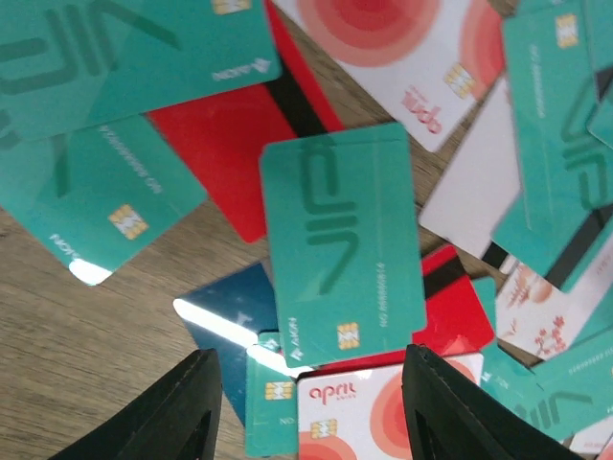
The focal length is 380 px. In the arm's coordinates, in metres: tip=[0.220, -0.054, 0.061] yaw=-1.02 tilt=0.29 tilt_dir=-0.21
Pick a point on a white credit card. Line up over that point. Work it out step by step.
White credit card: pixel (475, 191)
Where the gripper would land: (284, 293)
Error right in the image ≈ 0.081 m
Error up in the image ≈ 0.036 m
Image right, in the arm's axes = (cos(yaw), sin(yaw)) = (cos(-1.02), sin(-1.02)) = (0.523, -0.852)
Image up, in the arm's axes = (-sin(yaw), cos(yaw)) = (0.852, 0.523)
Move = error right × image right + error up × image up = 0.081 × (0.523, -0.852) + 0.036 × (0.852, 0.523) = (0.073, -0.050) m
Goal = tip + move = (0.220, -0.054) + (0.073, -0.050) = (0.293, -0.104) m
Distance to move = √(0.073² + (-0.050)²) = 0.088 m
Lined up to begin with (within 0.02 m)? 0.088 ≥ 0.02, so no
